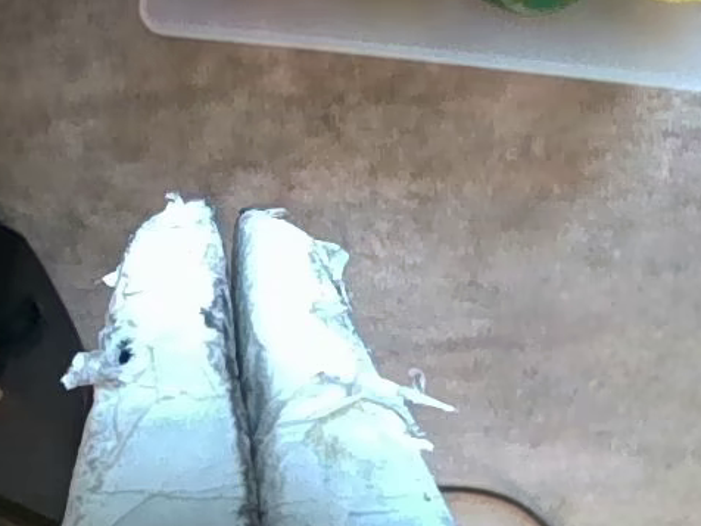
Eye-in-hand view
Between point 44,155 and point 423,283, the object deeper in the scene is point 423,283.
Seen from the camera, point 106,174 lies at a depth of 537 mm.
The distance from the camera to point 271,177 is 553 mm.
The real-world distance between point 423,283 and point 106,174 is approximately 216 mm.
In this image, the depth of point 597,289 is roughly 653 mm.
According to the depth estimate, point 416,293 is 637 mm from the camera.
